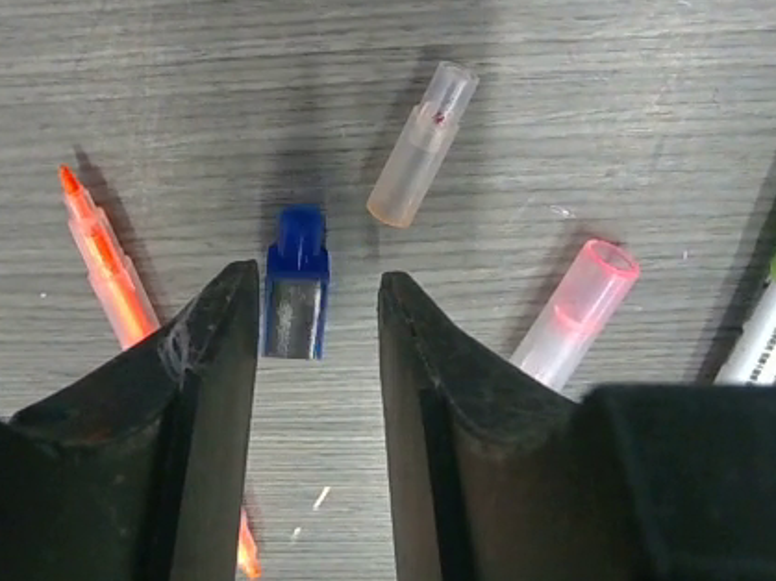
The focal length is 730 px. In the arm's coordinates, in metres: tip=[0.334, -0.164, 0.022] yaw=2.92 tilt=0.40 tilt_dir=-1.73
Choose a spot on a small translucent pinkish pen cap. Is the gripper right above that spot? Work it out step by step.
Small translucent pinkish pen cap: at (602, 272)
Going straight down, the gripper lands at: (310, 274)
Gap right in the picture ≈ 0.059 m
Gap up in the picture ≈ 0.002 m
Picture right, in the arm's axes = (cos(yaw), sin(yaw)) = (cos(2.92), sin(2.92)) = (-0.976, 0.220)
Picture up, in the arm's axes = (-sin(yaw), cos(yaw)) = (-0.220, -0.976)
Move = gap right · picture right + gap up · picture up = 0.059 · (-0.976, 0.220) + 0.002 · (-0.220, -0.976) = (-0.058, 0.011) m
Target = tip + move = (0.334, -0.164) + (-0.058, 0.011) = (0.276, -0.153) m
Distance to move = √((-0.058)² + 0.011²) = 0.059 m
Lined up (within 0.02 m)? 0.059 ≥ 0.02, so no
